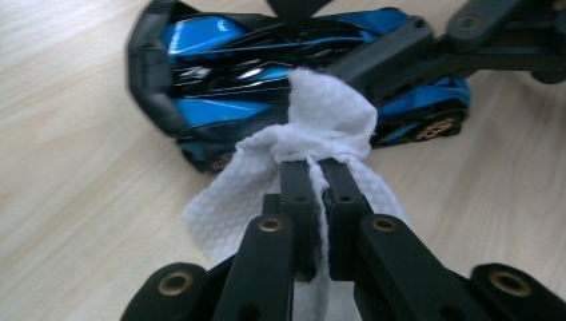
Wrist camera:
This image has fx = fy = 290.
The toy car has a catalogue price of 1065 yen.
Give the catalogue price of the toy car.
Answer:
The toy car's catalogue price is 1065 yen.
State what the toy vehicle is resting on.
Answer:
The toy car is resting on a light wood-grain surface.
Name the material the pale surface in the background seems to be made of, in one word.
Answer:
Wood
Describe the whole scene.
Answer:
A black gripper is pinching a white textured cloth or wipe over a blue and black toy car. The car sits on a pale wood-grain surface, and another black mechanical arm reaches in from the upper right.
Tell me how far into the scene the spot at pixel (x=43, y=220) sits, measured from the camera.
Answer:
4.0 in.
